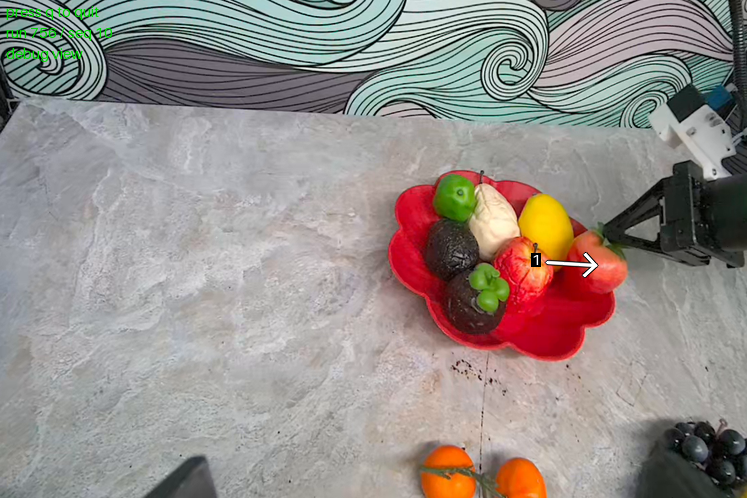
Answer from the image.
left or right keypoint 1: right
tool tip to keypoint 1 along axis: 328mm
